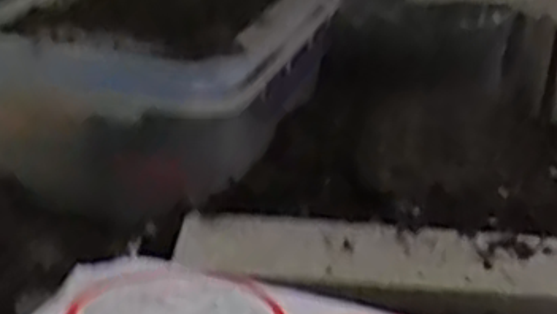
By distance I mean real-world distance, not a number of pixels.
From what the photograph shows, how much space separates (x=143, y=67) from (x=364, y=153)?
22.6 cm

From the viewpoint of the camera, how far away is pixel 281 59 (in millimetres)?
930

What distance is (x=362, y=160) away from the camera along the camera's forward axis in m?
0.918

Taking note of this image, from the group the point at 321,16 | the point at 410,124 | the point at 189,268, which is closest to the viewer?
the point at 189,268

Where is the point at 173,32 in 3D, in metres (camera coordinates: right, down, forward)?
(-0.101, -0.120, 0.957)

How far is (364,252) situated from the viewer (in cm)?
79.4

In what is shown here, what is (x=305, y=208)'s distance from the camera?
86.2cm

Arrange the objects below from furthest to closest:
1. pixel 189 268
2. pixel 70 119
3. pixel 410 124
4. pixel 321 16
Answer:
1. pixel 321 16
2. pixel 410 124
3. pixel 70 119
4. pixel 189 268

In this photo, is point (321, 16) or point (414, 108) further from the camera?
point (321, 16)

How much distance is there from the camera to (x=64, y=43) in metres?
0.873

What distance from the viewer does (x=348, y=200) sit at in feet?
2.870

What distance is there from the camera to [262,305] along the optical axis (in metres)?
0.711

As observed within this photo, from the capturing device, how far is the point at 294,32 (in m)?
0.969

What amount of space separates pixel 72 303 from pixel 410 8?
0.740 metres

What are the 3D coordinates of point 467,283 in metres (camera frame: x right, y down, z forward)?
(0.153, 0.102, 0.773)

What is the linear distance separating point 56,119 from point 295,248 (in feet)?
0.785

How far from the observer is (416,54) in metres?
1.287

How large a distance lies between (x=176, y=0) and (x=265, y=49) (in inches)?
6.17

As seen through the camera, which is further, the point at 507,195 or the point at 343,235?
the point at 507,195

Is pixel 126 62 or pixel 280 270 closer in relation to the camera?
pixel 280 270

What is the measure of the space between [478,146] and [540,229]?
107 millimetres

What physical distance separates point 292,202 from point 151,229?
0.130m

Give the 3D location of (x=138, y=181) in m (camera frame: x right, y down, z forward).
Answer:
(-0.123, 0.022, 0.866)
